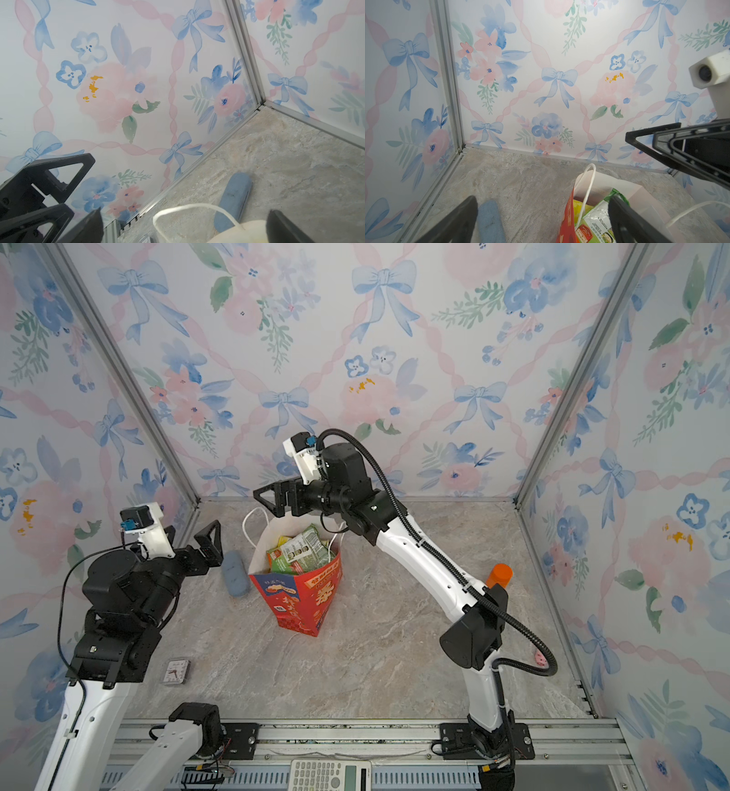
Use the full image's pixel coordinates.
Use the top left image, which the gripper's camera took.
The blue oblong case at pixel column 235, row 201 — depth (inches)? Digits only.
17.7
In the photo, does the blue oblong case at pixel column 235, row 201 appear to the left of the hand? Write 1 for yes and 0 for no.
0
